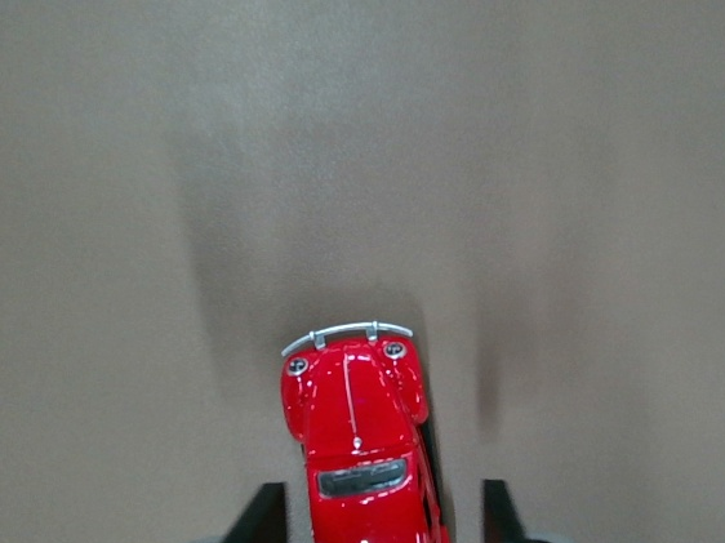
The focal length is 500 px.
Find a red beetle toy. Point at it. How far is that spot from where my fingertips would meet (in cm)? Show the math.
Where the fingertips would meet: pixel (385, 504), depth ≈ 16.4 cm
Red beetle toy: pixel (354, 399), depth ≈ 14.9 cm
Forward = object depth − fingertip depth = 14.9 − 16.4 = -1.5 cm
Right of the fingertips ≈ -0.8 cm
Down from the fingertips ≈ -3.7 cm
Straight-line distance = √(forward² + right² + down²) = √((-1.5)² + (-0.8)² + (-3.7)²) = 4.1 cm
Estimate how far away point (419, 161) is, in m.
0.17
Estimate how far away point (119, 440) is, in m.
0.17
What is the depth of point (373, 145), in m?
0.16
